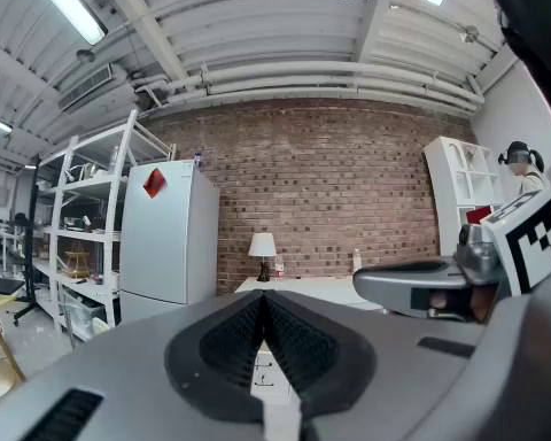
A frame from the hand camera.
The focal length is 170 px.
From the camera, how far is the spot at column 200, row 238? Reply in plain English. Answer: The distance from the camera to the spot at column 200, row 238 is 3.4 ft.
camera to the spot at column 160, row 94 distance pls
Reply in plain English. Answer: Looking through the camera, the spot at column 160, row 94 is about 4.4 ft away.
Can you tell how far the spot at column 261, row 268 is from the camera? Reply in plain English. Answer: The picture puts the spot at column 261, row 268 at a depth of 4.7 ft.
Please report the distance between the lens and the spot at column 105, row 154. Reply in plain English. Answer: The spot at column 105, row 154 has a depth from the camera of 3.8 ft.
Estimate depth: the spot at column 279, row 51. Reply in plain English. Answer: The spot at column 279, row 51 sits 4.3 ft from the camera.
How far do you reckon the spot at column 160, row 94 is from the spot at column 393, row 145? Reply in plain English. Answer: The actual distance between the spot at column 160, row 94 and the spot at column 393, row 145 is close to 8.3 ft.
